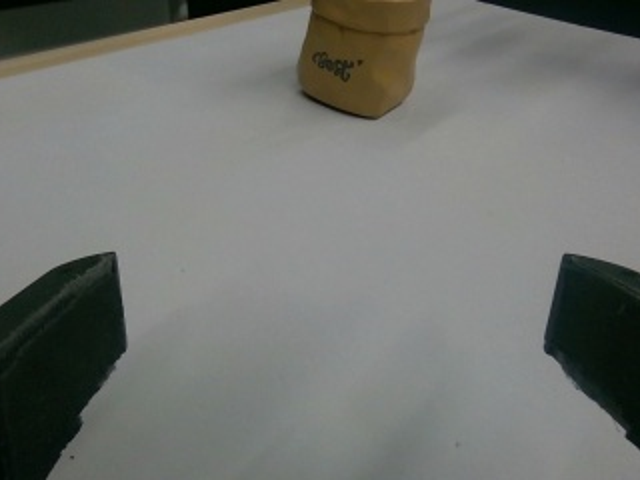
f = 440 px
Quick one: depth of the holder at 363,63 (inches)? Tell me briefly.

Looking through the camera, the holder at 363,63 is about 11 inches away.

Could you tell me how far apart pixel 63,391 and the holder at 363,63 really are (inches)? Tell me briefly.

Pixel 63,391 and the holder at 363,63 sit about 10 inches from each other.

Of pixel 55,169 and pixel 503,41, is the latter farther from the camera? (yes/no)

Yes.

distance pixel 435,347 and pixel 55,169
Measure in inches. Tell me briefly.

The distance of pixel 435,347 from pixel 55,169 is about 9 inches.

